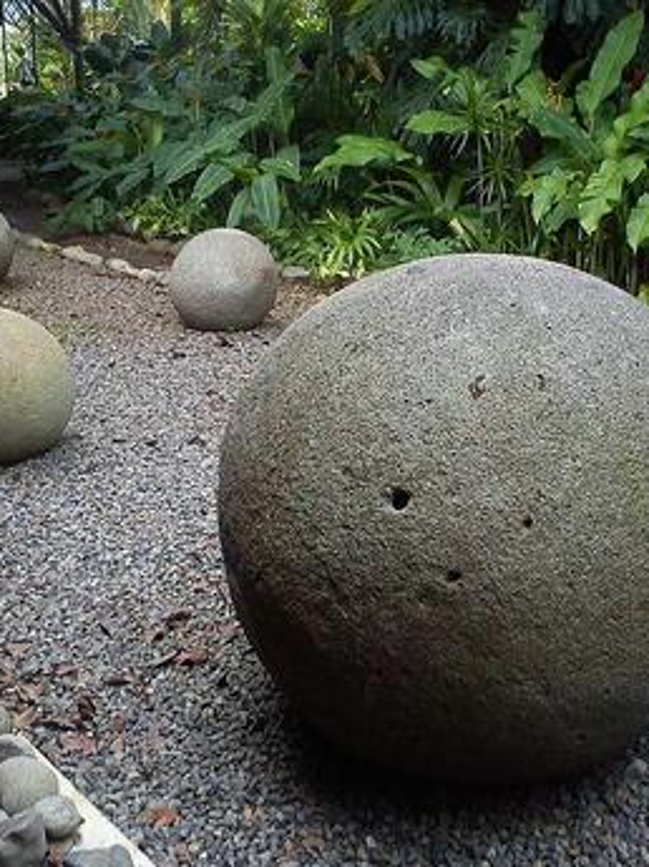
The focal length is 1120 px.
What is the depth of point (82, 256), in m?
9.125
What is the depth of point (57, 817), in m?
2.496
